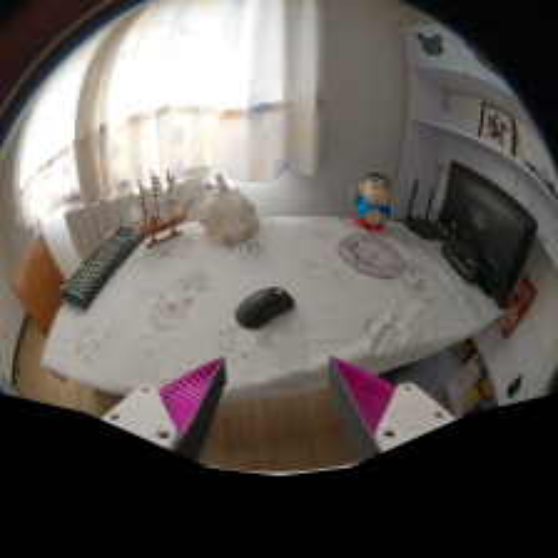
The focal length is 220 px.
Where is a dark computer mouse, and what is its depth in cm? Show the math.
Location: (262, 307)
Endpoints: (237, 322), (288, 291)
Size in the image = √((288 - 237)² + (322 - 291)²) = 60 px
True size ≈ 12.2 cm
Depth = focal length · true size / size in the image = 220 · 12.2 / 60 = 44.7 cm
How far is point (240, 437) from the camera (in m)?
0.87
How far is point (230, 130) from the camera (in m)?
0.67
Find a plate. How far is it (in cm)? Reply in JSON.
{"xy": [372, 255], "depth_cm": 63.2}
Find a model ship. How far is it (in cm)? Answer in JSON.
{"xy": [163, 205], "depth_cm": 56.1}
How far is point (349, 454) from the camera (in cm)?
79.3
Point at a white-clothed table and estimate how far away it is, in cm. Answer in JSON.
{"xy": [150, 330], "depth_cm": 37.2}
